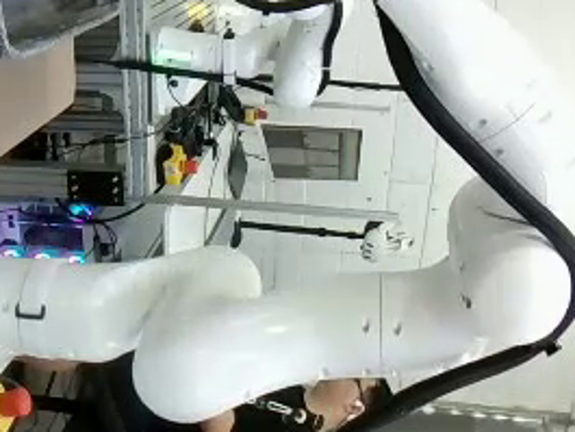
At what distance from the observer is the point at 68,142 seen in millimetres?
2088

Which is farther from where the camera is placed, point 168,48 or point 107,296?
point 168,48

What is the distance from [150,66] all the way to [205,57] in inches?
7.17

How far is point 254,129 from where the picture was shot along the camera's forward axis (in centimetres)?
287.3

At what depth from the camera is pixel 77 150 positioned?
201.2cm

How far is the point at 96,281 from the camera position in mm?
828

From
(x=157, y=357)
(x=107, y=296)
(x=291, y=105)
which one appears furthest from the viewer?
(x=291, y=105)

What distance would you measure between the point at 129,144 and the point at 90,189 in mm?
179

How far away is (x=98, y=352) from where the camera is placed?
2.680 ft

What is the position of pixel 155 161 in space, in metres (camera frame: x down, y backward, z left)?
(-0.140, -1.985, 0.333)

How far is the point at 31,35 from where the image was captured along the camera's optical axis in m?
0.670

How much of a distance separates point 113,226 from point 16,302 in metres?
1.655

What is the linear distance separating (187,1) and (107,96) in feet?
1.655

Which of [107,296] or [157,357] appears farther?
[107,296]

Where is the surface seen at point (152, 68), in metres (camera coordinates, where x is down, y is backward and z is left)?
(-0.348, -1.803, 0.307)

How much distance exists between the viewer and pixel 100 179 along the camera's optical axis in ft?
6.425

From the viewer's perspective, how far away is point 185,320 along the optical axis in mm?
760

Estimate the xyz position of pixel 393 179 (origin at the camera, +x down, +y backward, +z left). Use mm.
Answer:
(-171, -3584, -489)

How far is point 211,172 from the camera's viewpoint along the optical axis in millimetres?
2439

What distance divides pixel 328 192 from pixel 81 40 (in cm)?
181.5

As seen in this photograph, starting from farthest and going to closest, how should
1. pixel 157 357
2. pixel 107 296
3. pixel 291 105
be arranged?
pixel 291 105 → pixel 107 296 → pixel 157 357

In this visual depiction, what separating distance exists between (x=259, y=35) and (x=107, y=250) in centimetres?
96.0
